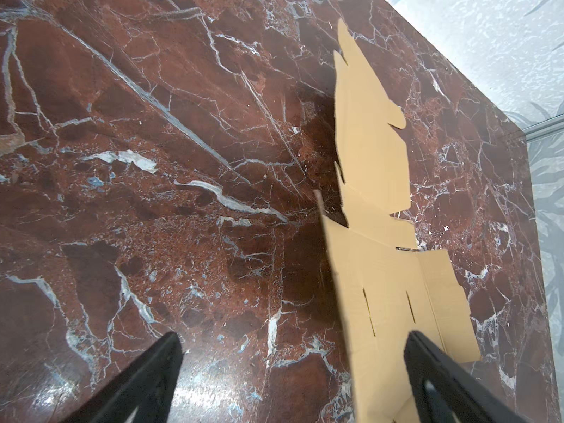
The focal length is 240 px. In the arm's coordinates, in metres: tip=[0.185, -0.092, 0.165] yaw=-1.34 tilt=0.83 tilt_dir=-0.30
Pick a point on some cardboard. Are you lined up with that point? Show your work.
Cardboard: pixel (400, 293)
Spot straight below the gripper: (213, 299)
Gap right in the picture ≈ 0.241 m
Gap up in the picture ≈ -0.005 m, after correcting for the viewing angle (in raw pixels, the point is above the landing spot)
Picture right, in the arm's axes = (cos(yaw), sin(yaw)) = (cos(-1.34), sin(-1.34)) = (0.229, -0.973)
Picture up, in the arm's axes = (-sin(yaw), cos(yaw)) = (0.973, 0.229)
Move = gap right × picture right + gap up × picture up = 0.241 × (0.229, -0.973) + (-0.005) × (0.973, 0.229) = (0.050, -0.236) m
Target = tip + move = (0.185, -0.092) + (0.050, -0.236) = (0.235, -0.328) m
Distance to move = √(0.050² + (-0.236)²) = 0.241 m
Lined up (within 0.02 m)? 0.241 ≥ 0.02, so no
